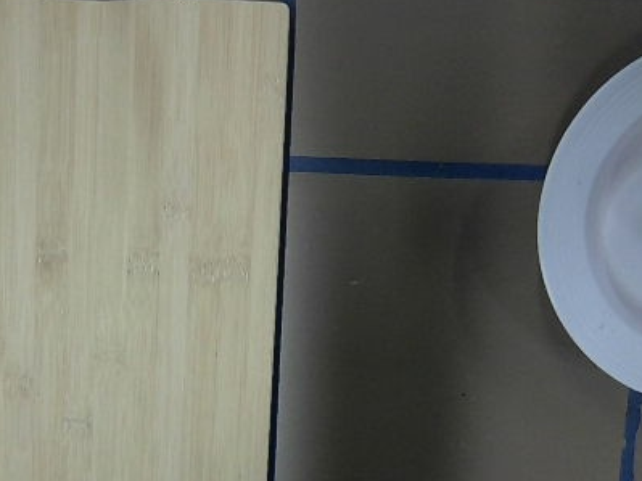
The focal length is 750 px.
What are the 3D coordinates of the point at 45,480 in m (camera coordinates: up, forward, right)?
(-0.154, 0.472, -0.177)

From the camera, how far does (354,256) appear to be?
18.82 inches

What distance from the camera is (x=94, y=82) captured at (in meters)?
0.447

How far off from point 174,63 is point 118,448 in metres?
0.243

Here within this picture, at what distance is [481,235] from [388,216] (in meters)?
0.061

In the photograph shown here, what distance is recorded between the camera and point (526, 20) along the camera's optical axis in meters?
0.466

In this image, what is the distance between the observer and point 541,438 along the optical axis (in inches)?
19.47

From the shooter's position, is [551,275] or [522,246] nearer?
[551,275]

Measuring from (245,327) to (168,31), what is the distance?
0.607 feet

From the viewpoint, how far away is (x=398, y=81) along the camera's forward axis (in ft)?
1.533

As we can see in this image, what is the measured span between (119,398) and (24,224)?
0.123 metres

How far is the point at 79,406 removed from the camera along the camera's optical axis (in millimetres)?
467

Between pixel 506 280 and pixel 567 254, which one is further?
pixel 506 280

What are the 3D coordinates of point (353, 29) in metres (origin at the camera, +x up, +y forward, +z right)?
(0.129, 0.463, 0.020)

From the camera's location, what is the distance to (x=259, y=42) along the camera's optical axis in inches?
17.66

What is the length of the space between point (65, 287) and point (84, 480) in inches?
4.96

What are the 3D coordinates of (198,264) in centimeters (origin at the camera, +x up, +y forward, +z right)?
(-1.5, 46.1, -7.6)

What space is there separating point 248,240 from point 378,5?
0.539ft

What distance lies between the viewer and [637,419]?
49.6 cm

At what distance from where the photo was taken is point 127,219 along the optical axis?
0.456m

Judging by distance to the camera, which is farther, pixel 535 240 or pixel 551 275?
pixel 535 240
